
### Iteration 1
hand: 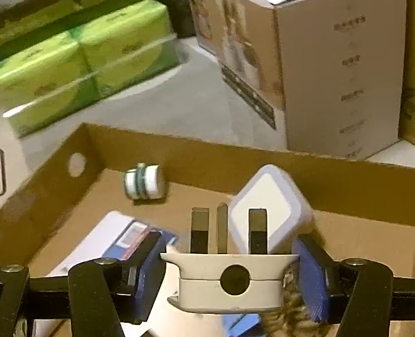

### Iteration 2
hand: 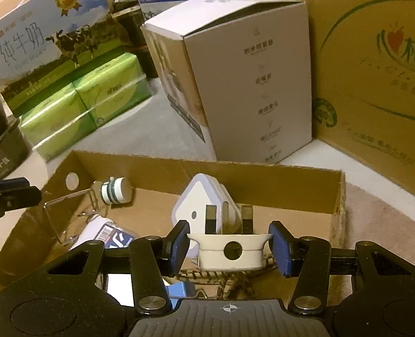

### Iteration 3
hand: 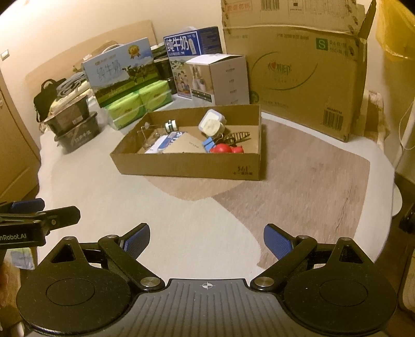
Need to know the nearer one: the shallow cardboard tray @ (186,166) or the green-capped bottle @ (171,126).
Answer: When the shallow cardboard tray @ (186,166) and the green-capped bottle @ (171,126) are compared by distance to the camera, the closer is the shallow cardboard tray.
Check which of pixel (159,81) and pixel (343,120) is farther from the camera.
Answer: Between pixel (343,120) and pixel (159,81), the one that lies farther from the camera is pixel (159,81).
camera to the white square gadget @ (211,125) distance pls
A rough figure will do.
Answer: In camera coordinates, the white square gadget @ (211,125) has a depth of 45 cm.
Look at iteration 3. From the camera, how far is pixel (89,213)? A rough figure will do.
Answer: The range from the camera to pixel (89,213) is 38 cm.
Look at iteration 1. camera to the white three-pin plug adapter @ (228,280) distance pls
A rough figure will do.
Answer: The white three-pin plug adapter @ (228,280) sits 13 cm from the camera.
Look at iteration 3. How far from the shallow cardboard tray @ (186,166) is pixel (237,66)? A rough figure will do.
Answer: The direct distance between pixel (237,66) and the shallow cardboard tray @ (186,166) works out to 33 cm.
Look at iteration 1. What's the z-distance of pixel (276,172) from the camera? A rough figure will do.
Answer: The z-distance from the camera to pixel (276,172) is 32 cm.
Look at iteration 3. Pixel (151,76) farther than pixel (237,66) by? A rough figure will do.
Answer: The front-to-back separation from pixel (237,66) back to pixel (151,76) is 21 cm.
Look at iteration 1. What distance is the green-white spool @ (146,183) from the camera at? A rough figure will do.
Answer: The green-white spool @ (146,183) appears at a camera distance of 39 cm.
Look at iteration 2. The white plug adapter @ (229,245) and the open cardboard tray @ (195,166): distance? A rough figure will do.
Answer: The distance from the white plug adapter @ (229,245) to the open cardboard tray @ (195,166) is 14 cm.
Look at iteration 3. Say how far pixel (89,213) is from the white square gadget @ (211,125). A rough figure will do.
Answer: Pixel (89,213) and the white square gadget @ (211,125) are 36 cm apart.
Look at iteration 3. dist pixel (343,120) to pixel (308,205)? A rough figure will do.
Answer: Taking depth into account, pixel (343,120) and pixel (308,205) are 25 cm apart.
